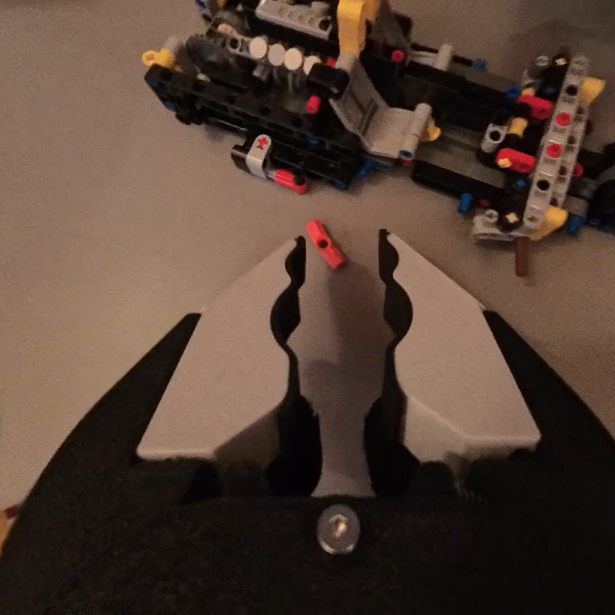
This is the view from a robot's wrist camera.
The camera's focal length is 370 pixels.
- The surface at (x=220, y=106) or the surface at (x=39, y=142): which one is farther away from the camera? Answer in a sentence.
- The surface at (x=39, y=142) is deeper.
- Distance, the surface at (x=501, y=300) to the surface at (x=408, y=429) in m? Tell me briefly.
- Roughly 0.114 m.
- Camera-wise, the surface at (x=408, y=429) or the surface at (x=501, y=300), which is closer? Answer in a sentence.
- It's the surface at (x=408, y=429).
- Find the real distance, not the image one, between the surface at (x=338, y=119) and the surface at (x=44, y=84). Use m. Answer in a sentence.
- My estimate is 0.165 m.
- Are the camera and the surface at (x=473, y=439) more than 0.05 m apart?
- Yes.
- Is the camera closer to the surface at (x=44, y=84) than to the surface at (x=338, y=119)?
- No.
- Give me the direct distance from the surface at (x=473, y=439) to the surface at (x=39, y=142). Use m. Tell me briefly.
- 0.242 m or so.
